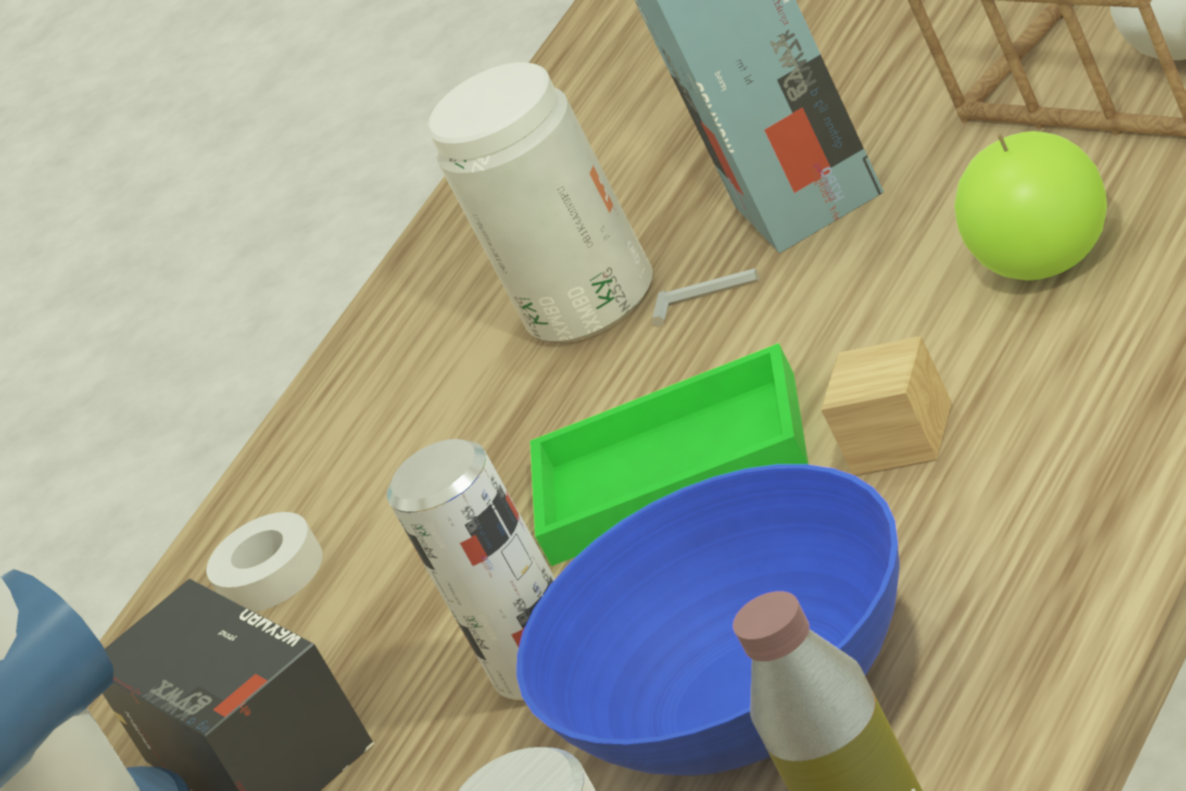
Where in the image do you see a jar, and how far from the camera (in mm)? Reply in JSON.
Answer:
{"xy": [539, 203], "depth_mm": 2160}

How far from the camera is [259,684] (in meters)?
1.938

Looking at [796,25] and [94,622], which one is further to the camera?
[94,622]

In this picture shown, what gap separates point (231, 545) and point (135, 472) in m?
1.940

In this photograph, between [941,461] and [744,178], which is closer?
[941,461]

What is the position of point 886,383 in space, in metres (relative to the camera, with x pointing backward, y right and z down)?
(-1.963, 0.147, -0.006)

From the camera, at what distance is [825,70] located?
2.161 metres

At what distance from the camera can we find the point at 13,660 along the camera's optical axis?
6.160ft

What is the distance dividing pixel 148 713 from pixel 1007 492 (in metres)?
0.447

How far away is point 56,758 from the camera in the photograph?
1.905 m

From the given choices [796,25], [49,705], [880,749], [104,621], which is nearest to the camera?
[880,749]

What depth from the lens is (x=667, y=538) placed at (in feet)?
6.338

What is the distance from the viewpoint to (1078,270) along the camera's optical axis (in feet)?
6.757

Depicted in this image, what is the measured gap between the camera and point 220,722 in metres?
1.927

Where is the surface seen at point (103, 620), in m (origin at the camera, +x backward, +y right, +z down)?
(-3.872, -0.484, 0.222)

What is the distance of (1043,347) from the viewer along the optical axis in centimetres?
201.6

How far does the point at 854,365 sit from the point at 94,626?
6.549ft

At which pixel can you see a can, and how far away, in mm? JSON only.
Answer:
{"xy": [473, 549], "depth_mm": 1901}

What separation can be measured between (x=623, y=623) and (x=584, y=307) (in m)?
0.319
